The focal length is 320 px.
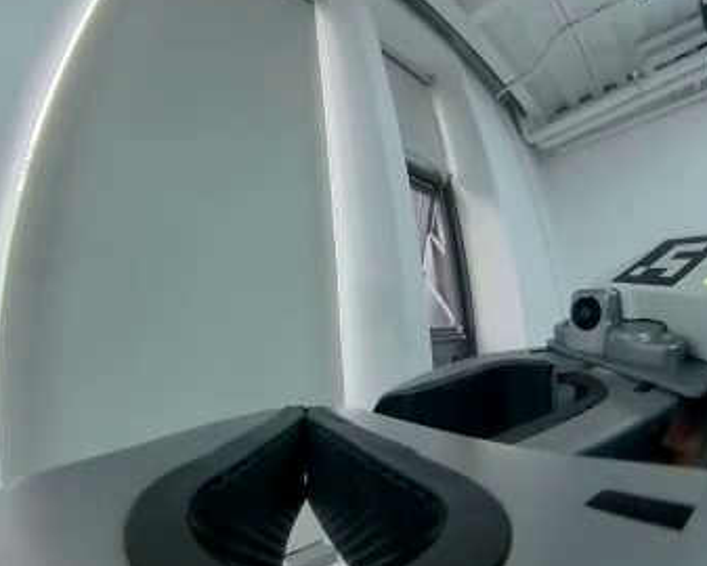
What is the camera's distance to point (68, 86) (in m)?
0.428

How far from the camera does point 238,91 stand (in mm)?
724

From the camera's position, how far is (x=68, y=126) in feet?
1.419

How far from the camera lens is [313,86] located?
92.8 centimetres

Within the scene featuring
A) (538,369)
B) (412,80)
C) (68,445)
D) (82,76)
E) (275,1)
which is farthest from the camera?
(412,80)

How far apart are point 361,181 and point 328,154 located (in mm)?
170

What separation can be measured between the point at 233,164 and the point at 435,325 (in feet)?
3.807

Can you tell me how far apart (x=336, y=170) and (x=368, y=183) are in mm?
130

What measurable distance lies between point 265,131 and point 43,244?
59.5cm

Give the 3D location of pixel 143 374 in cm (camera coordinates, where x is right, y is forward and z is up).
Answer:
(-37.4, 49.3, -17.4)

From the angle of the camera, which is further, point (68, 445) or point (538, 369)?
point (68, 445)

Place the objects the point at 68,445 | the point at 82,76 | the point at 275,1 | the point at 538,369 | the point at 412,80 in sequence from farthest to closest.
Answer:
the point at 412,80 → the point at 275,1 → the point at 82,76 → the point at 68,445 → the point at 538,369

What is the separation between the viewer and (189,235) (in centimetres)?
59.4

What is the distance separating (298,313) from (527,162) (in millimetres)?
2061

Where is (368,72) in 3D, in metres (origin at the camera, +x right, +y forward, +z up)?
(0.061, 0.846, 0.632)

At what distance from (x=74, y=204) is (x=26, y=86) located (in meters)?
0.235

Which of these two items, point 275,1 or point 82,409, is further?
point 275,1

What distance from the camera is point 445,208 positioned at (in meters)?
1.519

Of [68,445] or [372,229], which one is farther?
[372,229]

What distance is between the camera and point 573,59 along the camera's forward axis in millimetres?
1759

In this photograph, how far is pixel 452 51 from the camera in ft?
4.925

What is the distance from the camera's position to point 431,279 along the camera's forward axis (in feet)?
5.100

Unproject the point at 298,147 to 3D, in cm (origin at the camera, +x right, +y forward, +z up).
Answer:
(-14.7, 83.5, 38.2)
